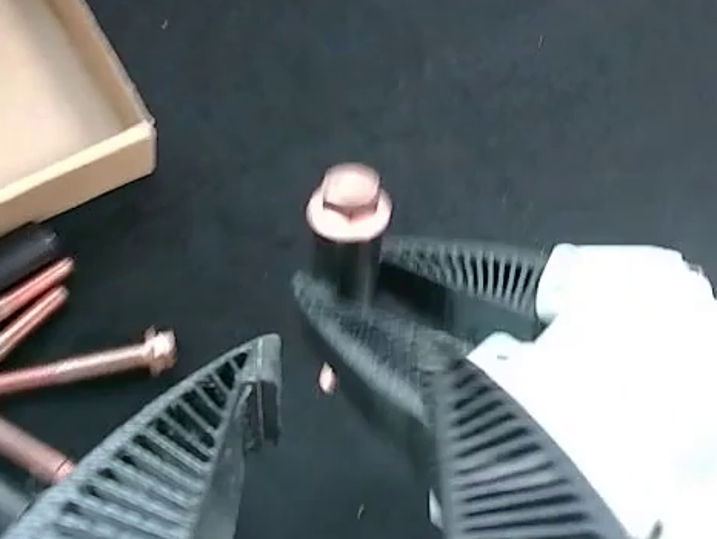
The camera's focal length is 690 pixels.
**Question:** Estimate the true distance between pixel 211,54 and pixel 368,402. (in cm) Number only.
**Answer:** 25.0

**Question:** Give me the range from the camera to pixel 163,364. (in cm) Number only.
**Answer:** 29.9

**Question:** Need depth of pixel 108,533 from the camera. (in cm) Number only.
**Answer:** 8.5

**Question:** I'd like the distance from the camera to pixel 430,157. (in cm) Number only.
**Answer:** 36.5

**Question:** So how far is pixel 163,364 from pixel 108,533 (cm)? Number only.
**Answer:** 22.0

